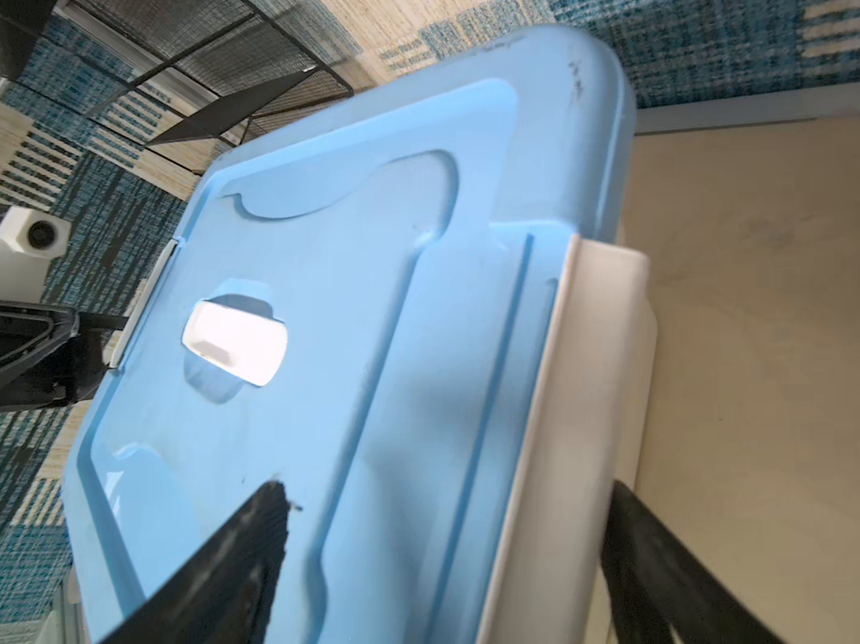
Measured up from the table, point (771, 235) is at 0.0 inches.
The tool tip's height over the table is 6.8 inches.
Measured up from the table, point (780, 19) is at 1.1 inches.
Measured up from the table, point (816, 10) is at 1.2 inches.
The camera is 10.2 inches above the table.
